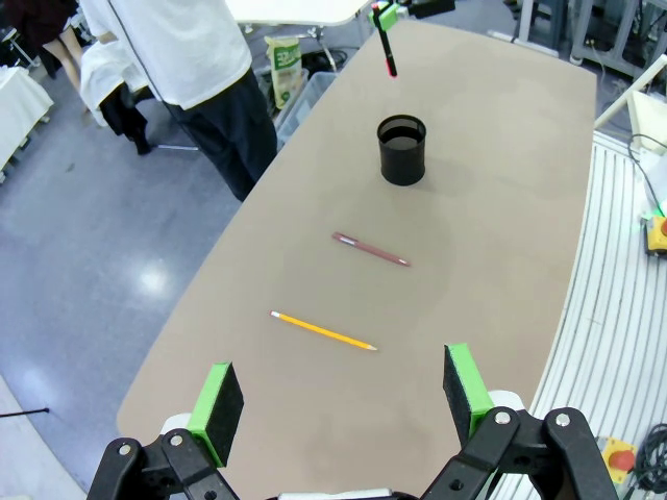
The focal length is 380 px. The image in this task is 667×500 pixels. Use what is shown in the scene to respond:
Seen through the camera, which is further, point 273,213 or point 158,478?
point 273,213

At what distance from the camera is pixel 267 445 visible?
20.49 inches

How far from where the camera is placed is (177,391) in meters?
0.58

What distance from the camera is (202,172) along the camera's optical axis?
209.9 cm

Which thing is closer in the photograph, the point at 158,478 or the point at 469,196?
the point at 158,478

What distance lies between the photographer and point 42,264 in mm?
2072

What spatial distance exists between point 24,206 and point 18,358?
1367mm

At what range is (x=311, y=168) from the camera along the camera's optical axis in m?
0.73

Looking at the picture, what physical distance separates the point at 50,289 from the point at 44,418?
837 mm

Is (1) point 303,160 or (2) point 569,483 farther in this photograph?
(1) point 303,160

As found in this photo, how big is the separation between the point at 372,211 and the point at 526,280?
11.40 inches

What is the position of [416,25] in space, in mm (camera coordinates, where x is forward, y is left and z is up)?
(892, -224, 640)

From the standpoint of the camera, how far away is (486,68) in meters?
0.78

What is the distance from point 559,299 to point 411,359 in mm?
262

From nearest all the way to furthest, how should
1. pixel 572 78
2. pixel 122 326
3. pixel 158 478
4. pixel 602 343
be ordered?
pixel 158 478, pixel 602 343, pixel 572 78, pixel 122 326

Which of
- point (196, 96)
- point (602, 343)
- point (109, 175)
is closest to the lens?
point (602, 343)

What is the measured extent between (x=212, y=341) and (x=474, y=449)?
1.909 ft

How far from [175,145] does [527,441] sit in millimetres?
2542

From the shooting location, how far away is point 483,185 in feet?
2.12

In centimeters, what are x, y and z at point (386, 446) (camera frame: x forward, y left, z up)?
(49.4, -7.3, -27.1)

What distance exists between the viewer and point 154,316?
1.75 meters

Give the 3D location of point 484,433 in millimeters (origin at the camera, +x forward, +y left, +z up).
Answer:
(94, -42, -50)

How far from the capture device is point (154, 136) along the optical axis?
7.708 feet
